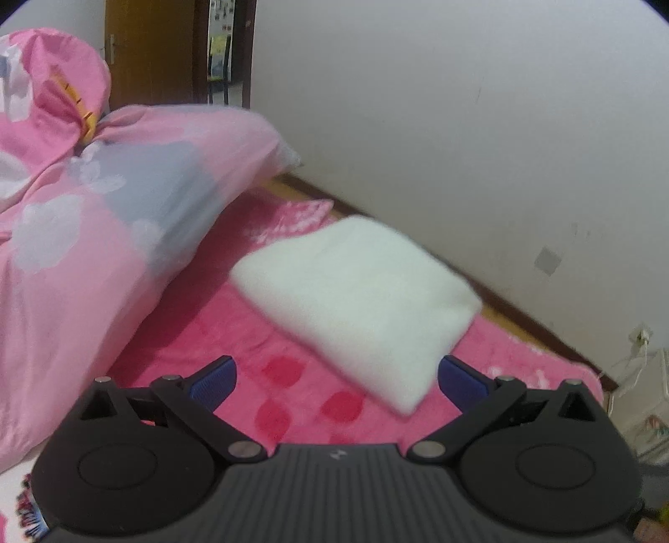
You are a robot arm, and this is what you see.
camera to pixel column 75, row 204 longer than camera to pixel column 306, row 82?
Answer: No
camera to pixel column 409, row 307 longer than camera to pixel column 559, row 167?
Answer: No
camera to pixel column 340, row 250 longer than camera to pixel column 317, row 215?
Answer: No
